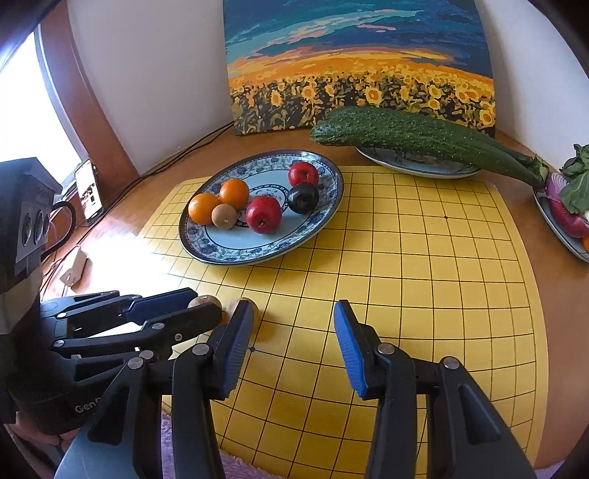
If I poke the blue-patterned plate at (418, 165) on its right side, will it slide toward the centre of the photo?
Answer: Yes.
In a right-to-left scan of the image, is the blue-patterned plate at (418, 165) met after or before the midpoint?
Answer: Before.
